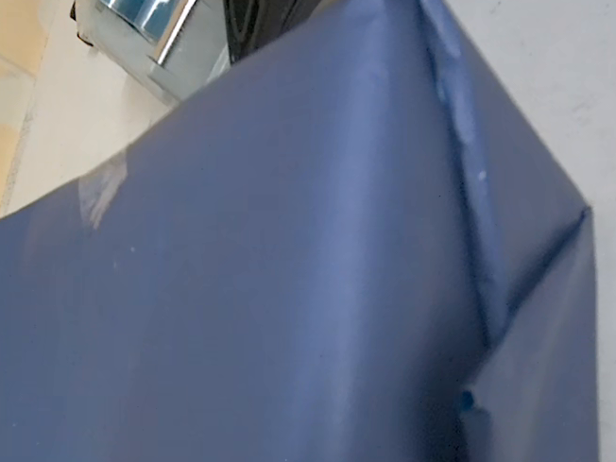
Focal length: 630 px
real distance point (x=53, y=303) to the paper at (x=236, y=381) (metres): 0.074
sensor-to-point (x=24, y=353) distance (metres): 0.145
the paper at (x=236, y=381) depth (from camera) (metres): 0.086
